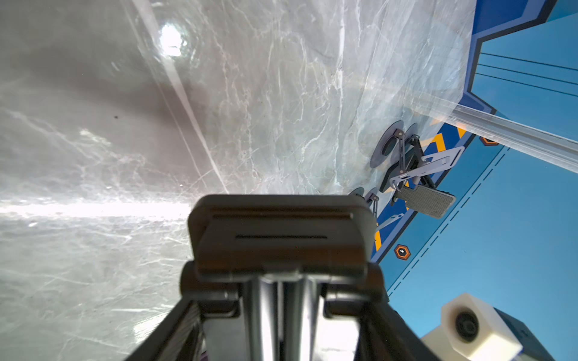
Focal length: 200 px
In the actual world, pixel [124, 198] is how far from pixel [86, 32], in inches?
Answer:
2.9 in
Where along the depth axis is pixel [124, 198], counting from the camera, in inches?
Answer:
4.5 in
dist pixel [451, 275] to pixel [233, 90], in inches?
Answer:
29.5 in
